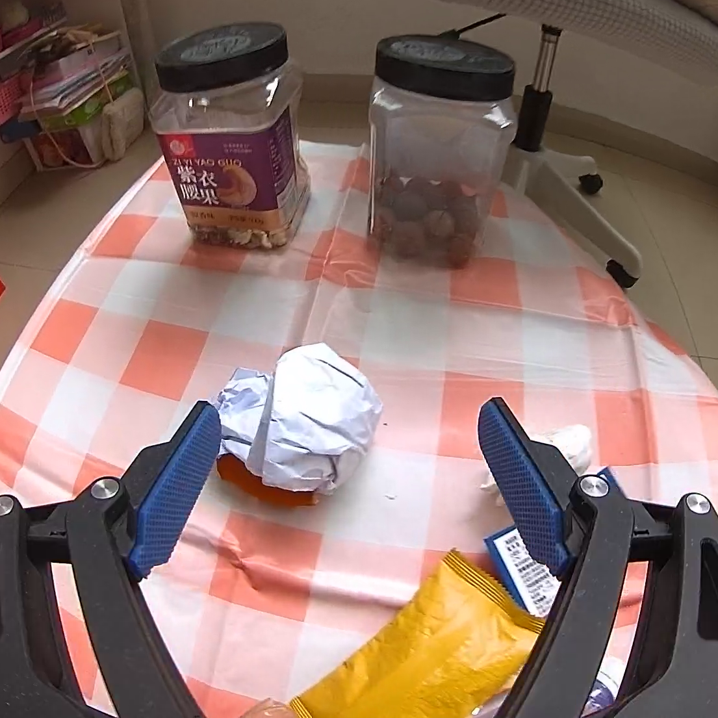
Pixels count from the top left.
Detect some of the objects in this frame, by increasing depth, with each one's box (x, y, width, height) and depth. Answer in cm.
1. crumpled white paper: [214, 343, 169, 151], 16.1 cm
2. crumpled white tissue: [480, 424, 112, 69], 19.3 cm
3. plastic jar: [369, 35, 148, 233], 21.9 cm
4. plastic jar: [150, 23, 160, 226], 22.7 cm

